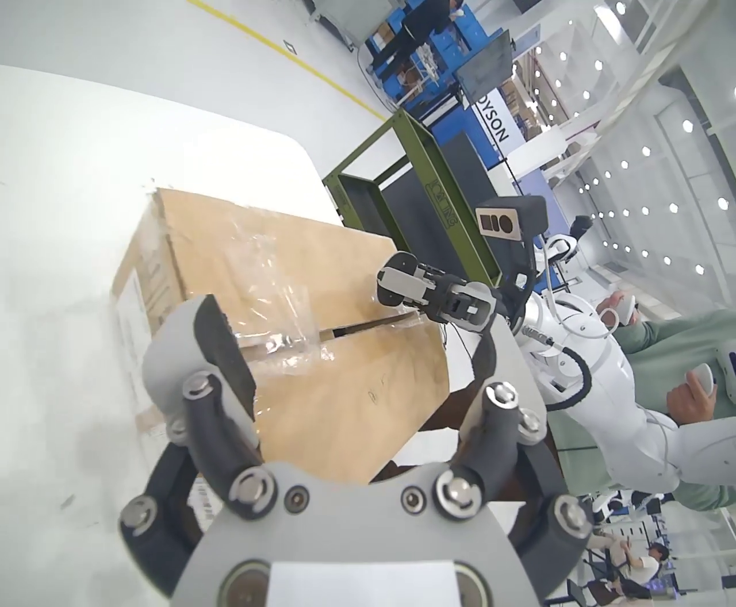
How far from the camera would you say the green cart at (427, 189) is?

Depth: 0.89 metres.

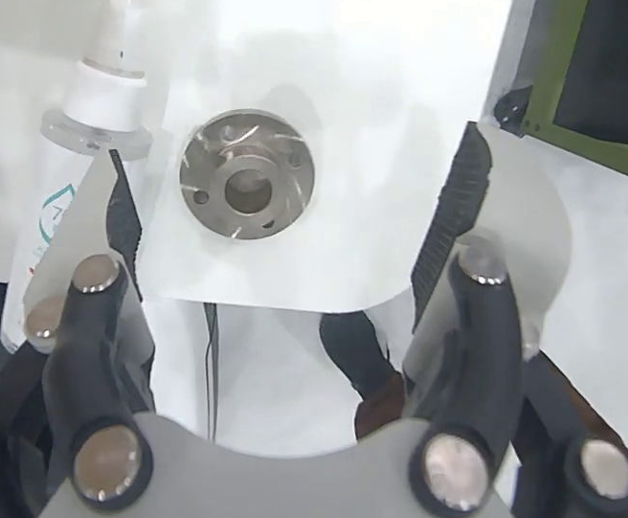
How far from the camera would you say the point at (191, 353) is?

Depth: 0.94 metres.

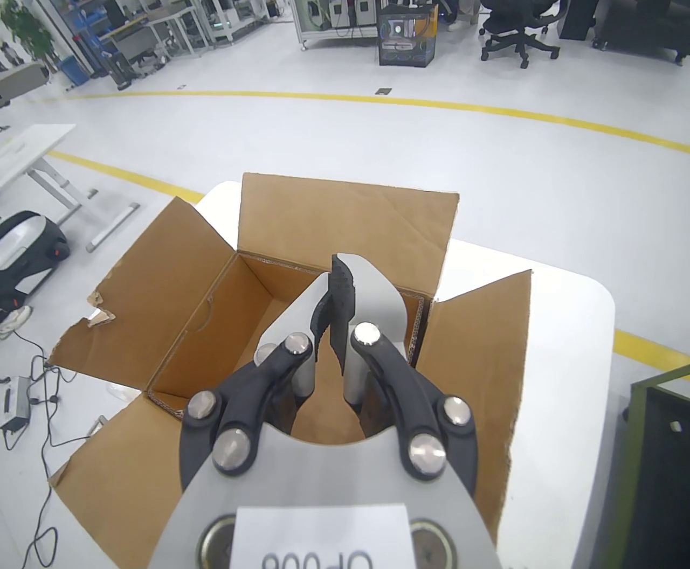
How far from the camera would you say the point at (88, 95) is?

Depth: 4.04 metres.

